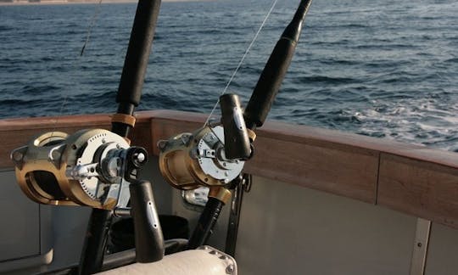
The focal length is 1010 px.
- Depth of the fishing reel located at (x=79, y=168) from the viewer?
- Roughly 1.22 m
